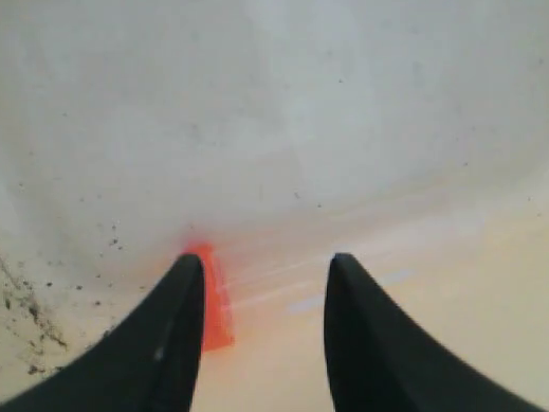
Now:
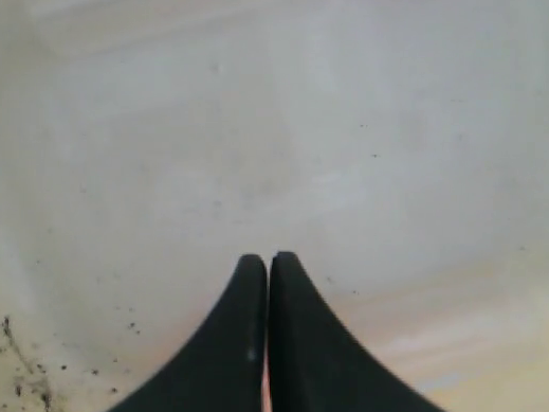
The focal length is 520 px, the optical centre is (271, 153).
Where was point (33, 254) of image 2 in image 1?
[16, 177]
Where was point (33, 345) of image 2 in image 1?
[19, 264]
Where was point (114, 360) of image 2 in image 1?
[98, 275]
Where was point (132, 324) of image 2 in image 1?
[115, 241]
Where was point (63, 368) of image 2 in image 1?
[49, 284]
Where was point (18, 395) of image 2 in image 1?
[8, 308]
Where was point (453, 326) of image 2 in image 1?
[404, 233]
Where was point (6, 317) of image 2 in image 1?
out of view
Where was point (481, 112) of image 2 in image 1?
[433, 39]
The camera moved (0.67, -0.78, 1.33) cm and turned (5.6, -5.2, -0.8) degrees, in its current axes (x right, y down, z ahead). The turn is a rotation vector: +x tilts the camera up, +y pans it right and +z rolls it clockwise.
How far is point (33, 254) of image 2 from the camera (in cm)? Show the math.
Match in image 1: (16, 177)
Lens distortion: small
With the camera's turn undone = (16, 177) rotated by (-5.6, 5.2, 0.8) degrees = (70, 223)
Disparity in x = 70 - 33 = 37 px
Pixels from centre = 70 - 271 = -201 px
Depth = (focal length * move right - pixels from centre * move ahead) / disparity = (520 * 0.67 - (-201) * 1.33) / 37 = (348.4 - (-267.33)) / 37 = 615.73 / 37 = 16.6 cm
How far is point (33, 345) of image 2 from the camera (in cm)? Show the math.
Match in image 1: (19, 264)
Lens distortion: small
With the camera's turn undone = (19, 264) rotated by (-5.6, 5.2, 0.8) degrees = (68, 310)
Disparity in x = 68 - 33 = 35 px
Pixels from centre = 68 - 271 = -203 px
Depth = (focal length * move right - pixels from centre * move ahead) / disparity = (520 * 0.67 - (-203) * 1.33) / 35 = (348.4 - (-269.99)) / 35 = 618.39 / 35 = 17.7 cm
